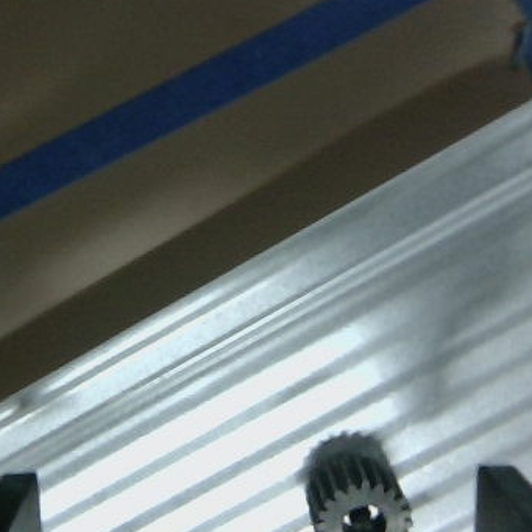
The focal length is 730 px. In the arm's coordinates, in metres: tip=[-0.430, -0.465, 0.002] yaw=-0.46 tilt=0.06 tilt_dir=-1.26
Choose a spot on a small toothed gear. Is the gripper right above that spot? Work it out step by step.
Small toothed gear: pixel (358, 506)
Going straight down, the gripper lands at: (249, 471)
Gap right in the image ≈ 0.022 m
Gap up in the image ≈ -0.005 m
Image right, in the arm's axes = (cos(yaw), sin(yaw)) = (cos(-0.46), sin(-0.46)) = (0.896, -0.444)
Image up, in the arm's axes = (-sin(yaw), cos(yaw)) = (0.444, 0.896)
Move = gap right * image right + gap up * image up = 0.022 * (0.896, -0.444) + (-0.005) * (0.444, 0.896) = (0.017, -0.014) m
New position = tip + move = (-0.430, -0.465) + (0.017, -0.014) = (-0.413, -0.479) m
Length of the move = sqrt(0.017^2 + (-0.014)^2) = 0.022 m
Lined up (within 0.02 m)? 0.022 >= 0.02, so no
